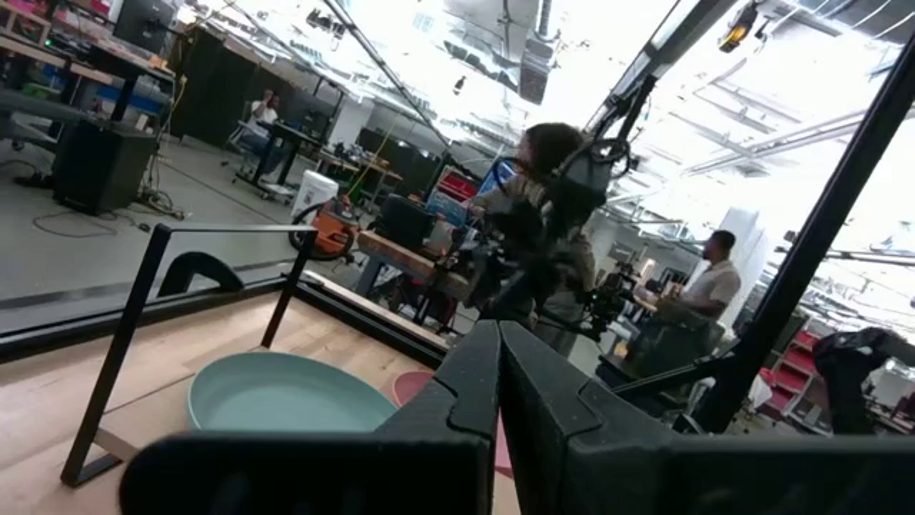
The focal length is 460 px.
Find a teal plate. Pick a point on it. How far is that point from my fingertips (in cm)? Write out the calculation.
Where the fingertips would meet: pixel (503, 342), depth ≈ 11.0 cm
Teal plate: pixel (259, 391), depth ≈ 39.1 cm
Forward = object depth − fingertip depth = 39.1 − 11.0 = 28.1 cm
Right of the fingertips ≈ -18.1 cm
Down from the fingertips ≈ 9.2 cm
Straight-line distance = √(forward² + right² + down²) = √(28.1² + (-18.1)² + 9.2²) = 34.7 cm
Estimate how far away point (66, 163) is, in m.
2.855
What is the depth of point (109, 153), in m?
2.868
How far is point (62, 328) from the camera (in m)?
0.401
